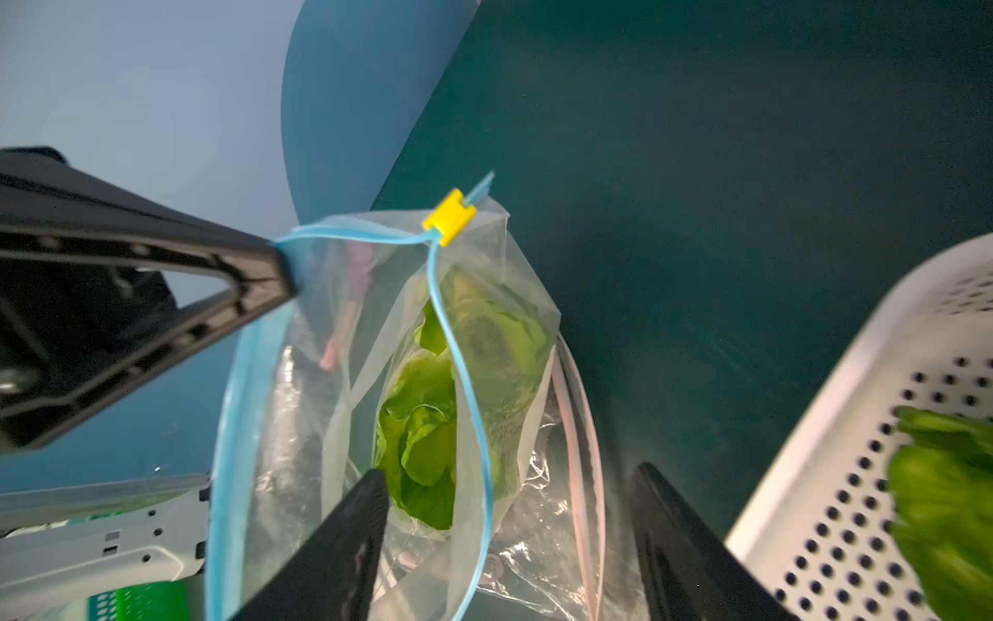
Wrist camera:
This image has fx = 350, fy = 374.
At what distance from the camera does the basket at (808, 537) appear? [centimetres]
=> 22.4 cm
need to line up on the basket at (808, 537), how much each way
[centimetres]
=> 19.6 cm right and 14.4 cm down
